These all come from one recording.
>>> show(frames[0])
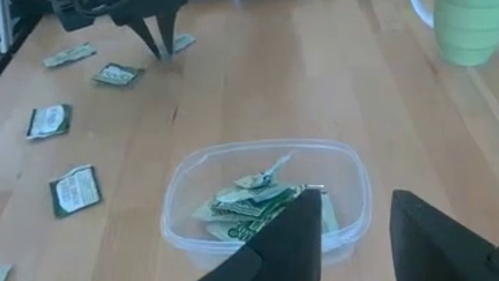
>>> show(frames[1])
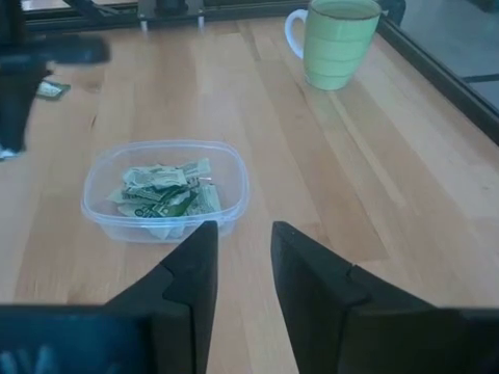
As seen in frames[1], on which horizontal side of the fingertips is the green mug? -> Right
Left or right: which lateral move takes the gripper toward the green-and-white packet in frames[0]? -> Left
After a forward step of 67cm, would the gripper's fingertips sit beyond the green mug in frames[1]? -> Yes
